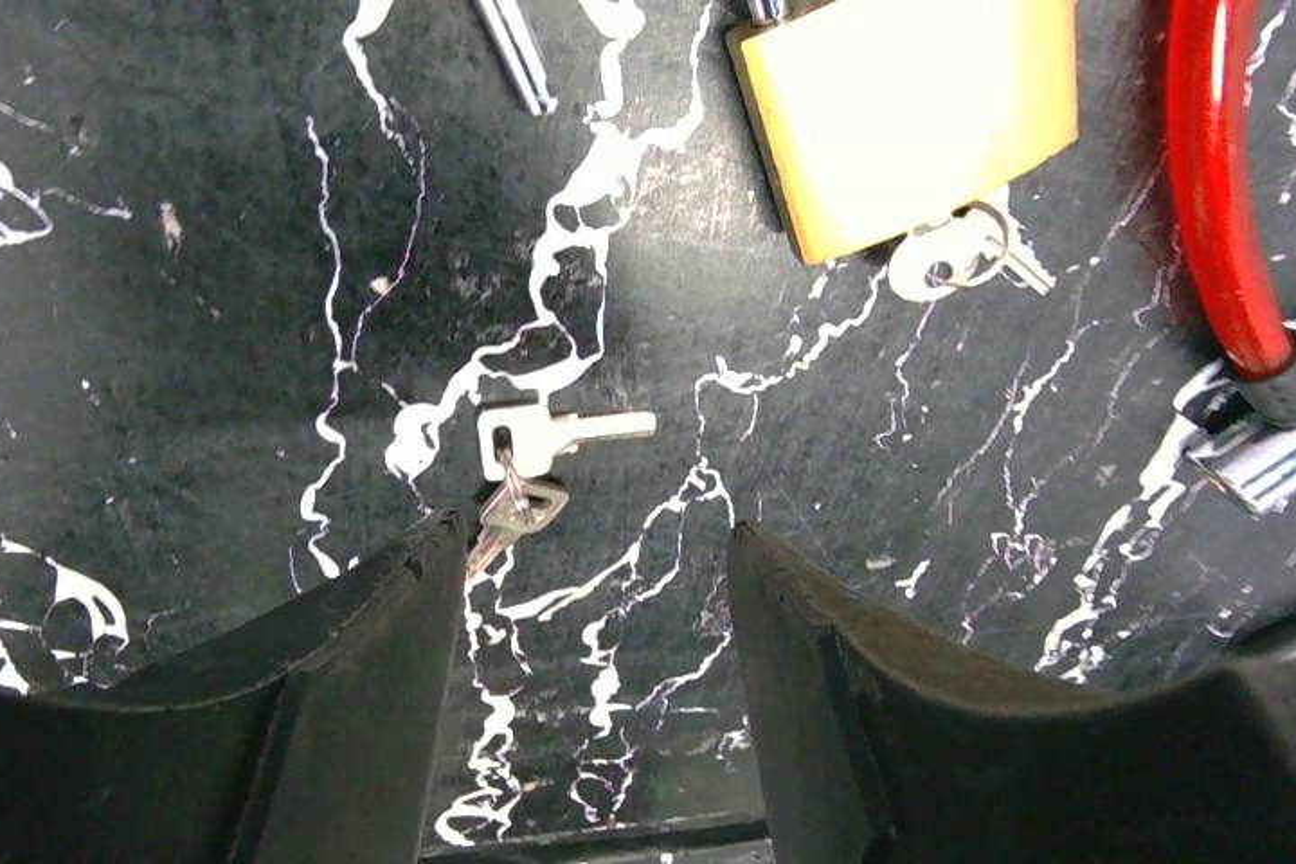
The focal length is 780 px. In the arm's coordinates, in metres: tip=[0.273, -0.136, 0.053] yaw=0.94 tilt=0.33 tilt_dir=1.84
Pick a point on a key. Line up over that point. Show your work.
Key: at (542, 436)
Where the gripper would land: (561, 426)
Offset right in the picture ~ -0.005 m
Offset up in the picture ~ -0.002 m
Picture right, in the arm's axes = (cos(yaw), sin(yaw)) = (cos(0.94), sin(0.94)) = (0.590, 0.808)
Picture up, in the arm's axes = (-sin(yaw), cos(yaw)) = (-0.808, 0.590)
Move = offset right * picture right + offset up * picture up = -0.005 * (0.590, 0.808) + (-0.002) * (-0.808, 0.590) = (-0.001, -0.005) m
Goal = tip + move = (0.273, -0.136) + (-0.001, -0.005) = (0.272, -0.141) m
Length of the move = sqrt((-0.001)**2 + (-0.005)**2) = 0.005 m
Lined up before the move (within 0.02 m)? 0.005 < 0.02, so yes
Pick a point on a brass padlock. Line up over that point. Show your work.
Brass padlock: at (908, 94)
Where the gripper would land: (561, 426)
Offset right in the picture ~ 0.059 m
Offset up in the picture ~ 0.072 m
Picture right, in the arm's axes = (cos(yaw), sin(yaw)) = (cos(0.94), sin(0.94)) = (0.590, 0.808)
Picture up, in the arm's axes = (-sin(yaw), cos(yaw)) = (-0.808, 0.590)
Move = offset right * picture right + offset up * picture up = 0.059 * (0.590, 0.808) + 0.072 * (-0.808, 0.590) = (-0.023, 0.090) m
Goal = tip + move = (0.273, -0.136) + (-0.023, 0.090) = (0.250, -0.046) m
Length of the move = sqrt((-0.023)**2 + 0.090**2) = 0.093 m
Lined up before the move (within 0.02 m)? 0.093 >= 0.02, so no
